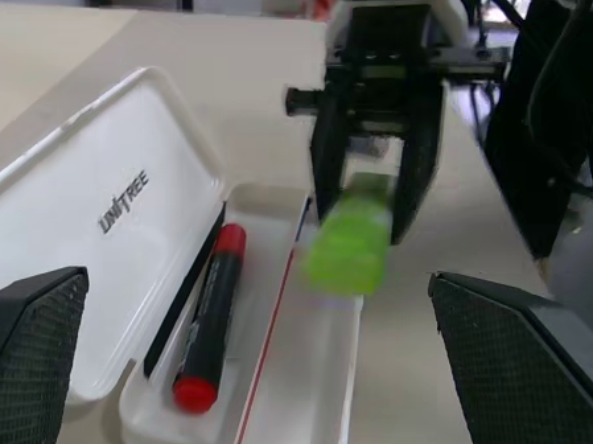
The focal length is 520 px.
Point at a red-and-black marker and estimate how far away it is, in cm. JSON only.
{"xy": [194, 385], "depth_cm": 20.5}
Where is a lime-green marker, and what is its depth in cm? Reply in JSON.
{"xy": [348, 253], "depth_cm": 20.6}
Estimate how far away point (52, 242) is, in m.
0.194
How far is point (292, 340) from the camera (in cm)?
24.3
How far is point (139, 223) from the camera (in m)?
0.242
